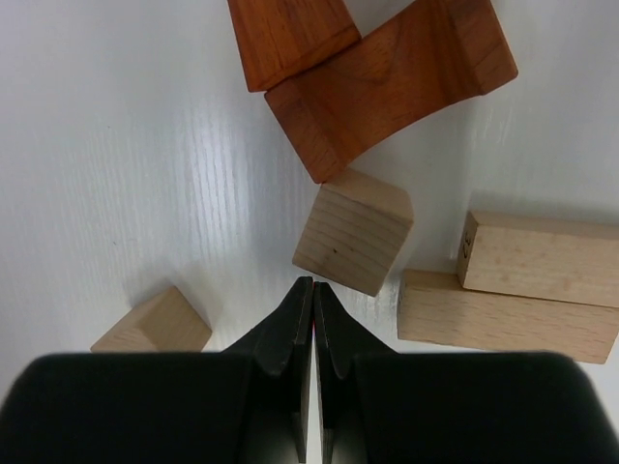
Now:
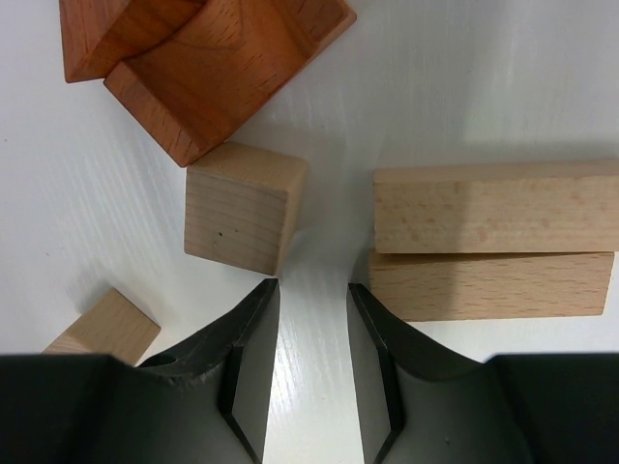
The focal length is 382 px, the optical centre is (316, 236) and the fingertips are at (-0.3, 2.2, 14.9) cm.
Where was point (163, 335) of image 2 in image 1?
[214, 339]
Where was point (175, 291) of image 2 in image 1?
[239, 297]
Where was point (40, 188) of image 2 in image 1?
[128, 178]
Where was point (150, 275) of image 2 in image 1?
[217, 279]
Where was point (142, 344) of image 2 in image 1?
[198, 345]
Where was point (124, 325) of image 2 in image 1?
[183, 324]
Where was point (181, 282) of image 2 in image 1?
[247, 289]
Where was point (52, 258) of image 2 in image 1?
[118, 248]
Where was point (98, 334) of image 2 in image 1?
[162, 331]
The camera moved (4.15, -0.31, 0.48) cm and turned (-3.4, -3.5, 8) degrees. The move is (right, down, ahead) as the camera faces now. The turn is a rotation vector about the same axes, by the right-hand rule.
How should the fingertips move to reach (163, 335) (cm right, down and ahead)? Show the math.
Match in image 1: (214, 339)
Lens distortion: small
With the camera's turn undone = (214, 339) rotated by (3.4, 3.5, -8) degrees = (253, 325)
Parallax in x = 253 - 163 = 90 px
Pixels from centre = 253 - 316 = -63 px
Depth = (focal length · move right - pixels from centre · move ahead) / parallax = (382 · 4.15 - (-63) · 0.48) / 90 = (1585.3 - (-30.24)) / 90 = 1615.54 / 90 = 18.0 cm
Right of the camera = (x - centre x) · depth / focal length = (163 - 316) · 18.0 / 382 = -7.2 cm
Down from the camera = (y - centre y) · depth / focal length = (335 - 236) · 18.0 / 382 = 4.7 cm
From the fingertips = (right, down, depth) - fingertips = (-7.2, 4.7, 18.0) - (-0.3, 2.2, 14.9) = (-6.9, 2.5, 3.1) cm
Is that point where the fingertips would close? no
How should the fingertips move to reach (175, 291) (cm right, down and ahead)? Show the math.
Match in image 1: (239, 297)
Lens distortion: small
With the camera's turn undone = (239, 297) rotated by (3.4, 3.5, -8) degrees = (271, 282)
Parallax in x = 271 - 175 = 96 px
Pixels from centre = 271 - 316 = -45 px
Depth = (focal length · move right - pixels from centre · move ahead) / parallax = (382 · 4.15 - (-45) · 0.48) / 96 = (1585.3 - (-21.6)) / 96 = 1606.9 / 96 = 16.7 cm
Right of the camera = (x - centre x) · depth / focal length = (175 - 316) · 16.7 / 382 = -6.2 cm
Down from the camera = (y - centre y) · depth / focal length = (291 - 236) · 16.7 / 382 = 2.4 cm
From the fingertips = (right, down, depth) - fingertips = (-6.2, 2.4, 16.7) - (-0.3, 2.2, 14.9) = (-5.9, 0.2, 1.8) cm
Is that point where the fingertips would close? no
